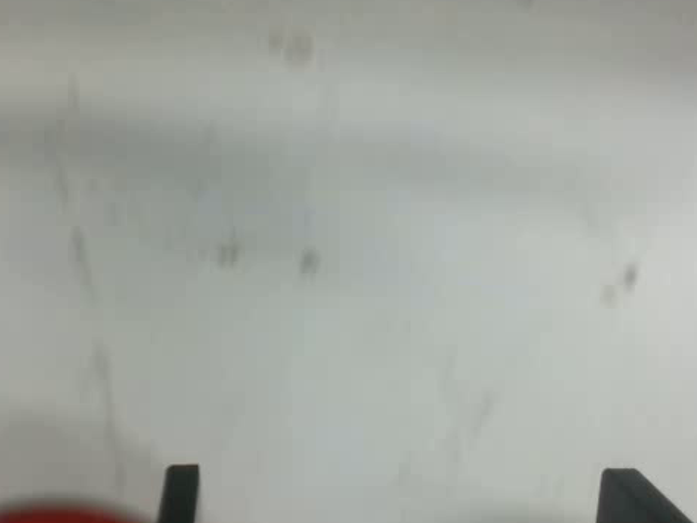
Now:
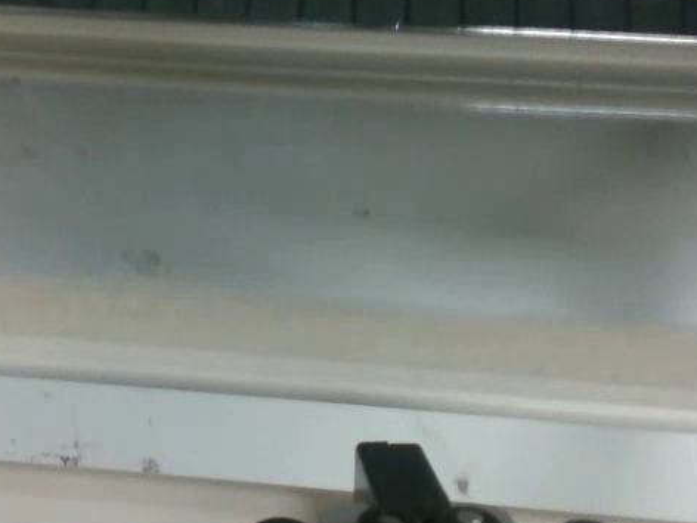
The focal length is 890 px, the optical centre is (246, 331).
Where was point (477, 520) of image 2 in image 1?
on the gripper
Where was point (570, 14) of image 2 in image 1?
out of view
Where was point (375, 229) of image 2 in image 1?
[529, 35]
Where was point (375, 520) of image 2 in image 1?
on the gripper
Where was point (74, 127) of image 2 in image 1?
out of view
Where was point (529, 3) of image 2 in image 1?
out of view
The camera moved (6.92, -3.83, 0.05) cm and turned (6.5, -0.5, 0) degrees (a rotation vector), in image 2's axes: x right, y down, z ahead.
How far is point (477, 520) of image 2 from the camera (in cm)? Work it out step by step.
Match in image 1: it moves with the camera, so can't triangulate
Depth by eye ≈ 13.8 cm
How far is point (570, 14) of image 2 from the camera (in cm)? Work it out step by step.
Match in image 1: out of view, so can't triangulate
Depth by eye ≈ 42.2 cm
